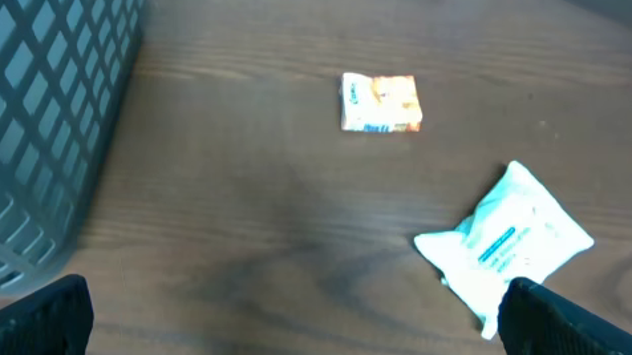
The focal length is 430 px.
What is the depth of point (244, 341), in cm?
30.7
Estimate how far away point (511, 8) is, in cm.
52.9
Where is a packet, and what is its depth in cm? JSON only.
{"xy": [515, 241], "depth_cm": 32.8}
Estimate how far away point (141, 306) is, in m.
0.318
